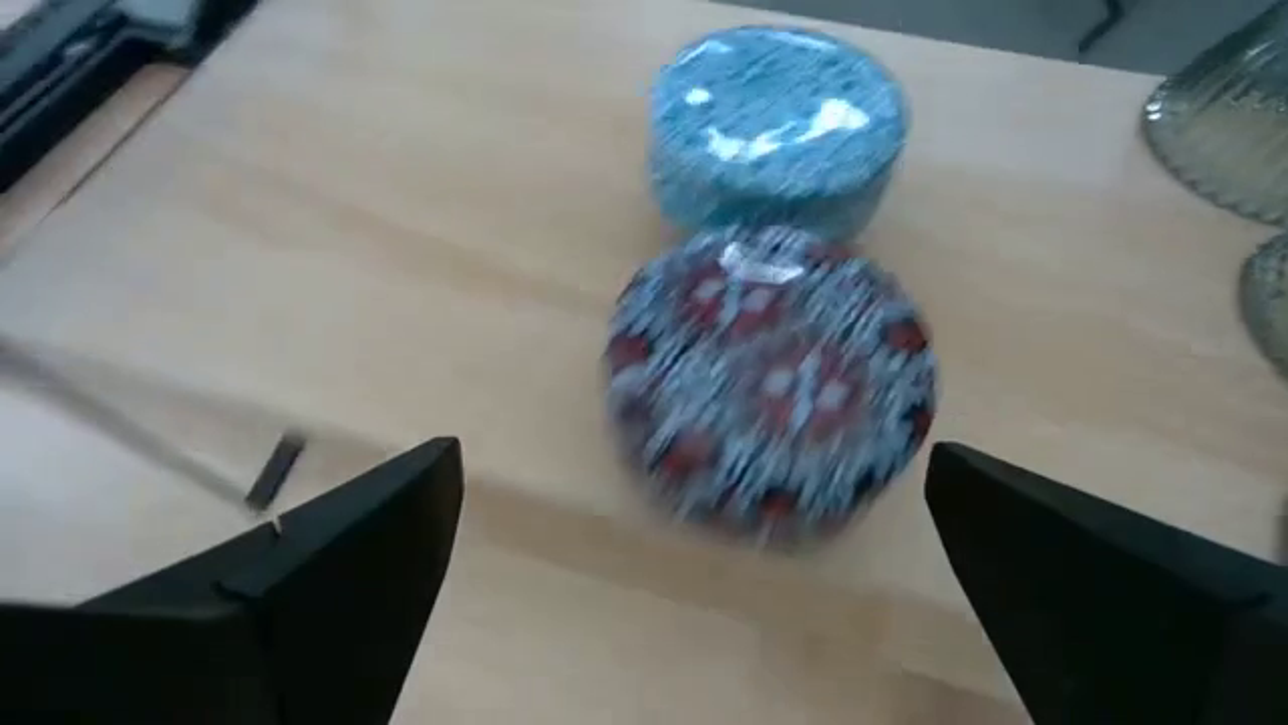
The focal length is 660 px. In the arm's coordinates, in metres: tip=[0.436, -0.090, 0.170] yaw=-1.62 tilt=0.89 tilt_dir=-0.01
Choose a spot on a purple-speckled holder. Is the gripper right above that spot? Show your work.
Purple-speckled holder: pixel (771, 379)
Where the gripper would land: (696, 530)
Gap right in the image ~ 0.013 m
Gap up in the image ~ 0.019 m
Image right, in the arm's axes = (cos(yaw), sin(yaw)) = (cos(-1.62), sin(-1.62)) = (-0.049, -0.999)
Image up, in the arm's axes = (-sin(yaw), cos(yaw)) = (0.999, -0.049)
Move = gap right * image right + gap up * image up = 0.013 * (-0.049, -0.999) + 0.019 * (0.999, -0.049) = (0.018, -0.014) m
Target = tip + move = (0.436, -0.090) + (0.018, -0.014) = (0.454, -0.104) m
Distance to move = sqrt(0.018**2 + (-0.014)**2) = 0.023 m
Lined up (within 0.02 m)? 0.023 >= 0.02, so no
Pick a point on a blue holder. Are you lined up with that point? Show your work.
Blue holder: pixel (777, 123)
Where the gripper would land: (696, 530)
Gap right in the image ~ 0.020 m
Gap up in the image ~ 0.082 m
Image right, in the arm's axes = (cos(yaw), sin(yaw)) = (cos(-1.62), sin(-1.62)) = (-0.049, -0.999)
Image up, in the arm's axes = (-sin(yaw), cos(yaw)) = (0.999, -0.049)
Move = gap right * image right + gap up * image up = 0.020 * (-0.049, -0.999) + 0.082 * (0.999, -0.049) = (0.081, -0.024) m
Target = tip + move = (0.436, -0.090) + (0.081, -0.024) = (0.517, -0.114) m
Distance to move = sqrt(0.081**2 + (-0.024)**2) = 0.084 m
Lined up (within 0.02 m)? 0.084 >= 0.02, so no
